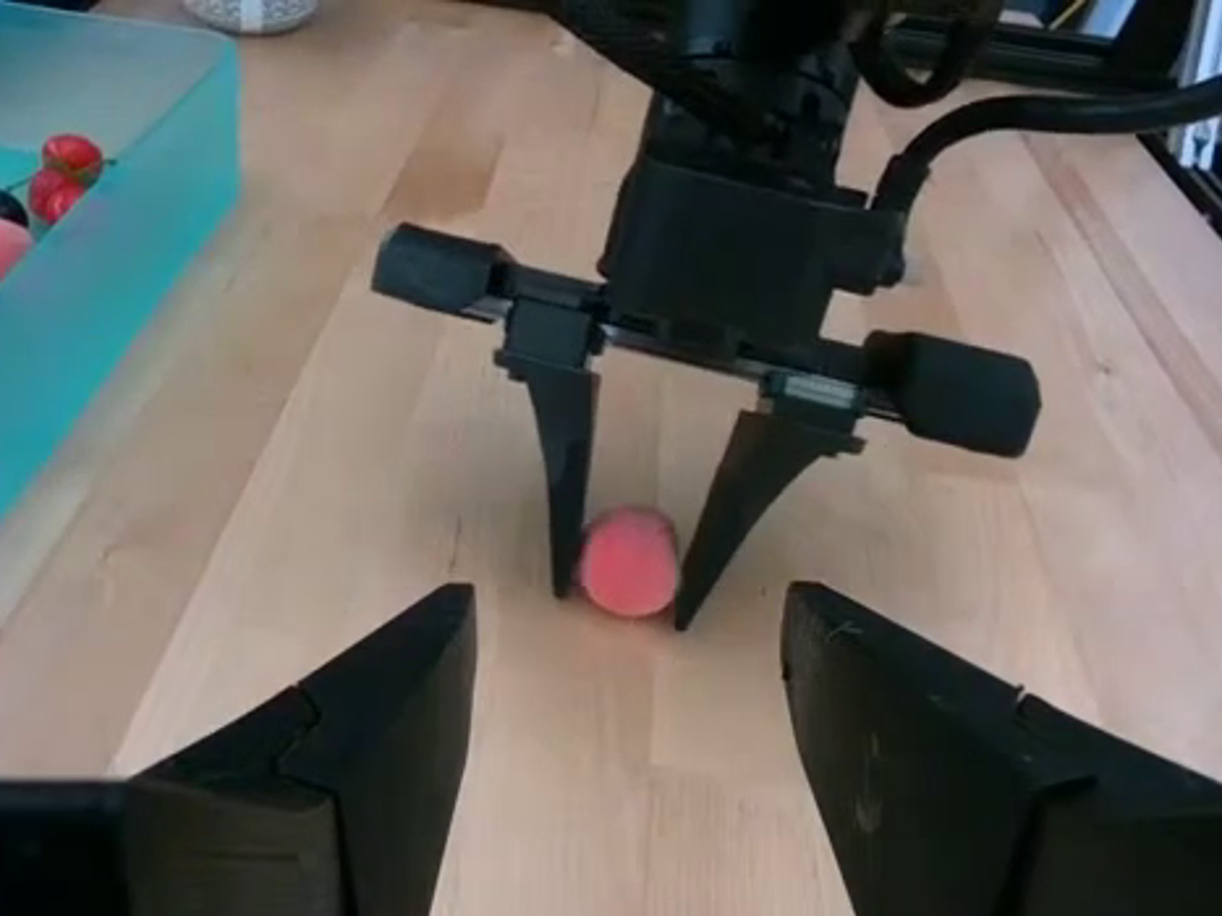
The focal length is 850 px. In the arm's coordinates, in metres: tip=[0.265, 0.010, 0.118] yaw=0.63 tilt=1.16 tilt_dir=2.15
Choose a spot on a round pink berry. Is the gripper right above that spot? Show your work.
Round pink berry: pixel (626, 566)
Spot straight below the gripper: below the image
Error right in the image: about 0.023 m
Error up in the image: about 0.101 m
Image right, in the arm's axes = (cos(yaw), sin(yaw)) = (cos(0.63), sin(0.63)) = (0.808, 0.589)
Image up, in the arm's axes = (-sin(yaw), cos(yaw)) = (-0.589, 0.808)
Move = error right * image right + error up * image up = 0.023 * (0.808, 0.589) + 0.101 * (-0.589, 0.808) = (-0.041, 0.095) m
New position = tip + move = (0.265, 0.010) + (-0.041, 0.095) = (0.224, 0.105) m
Distance to move = sqrt((-0.041)^2 + 0.095^2) = 0.103 m
Lined up (within 0.02 m)? 0.103 >= 0.02, so no
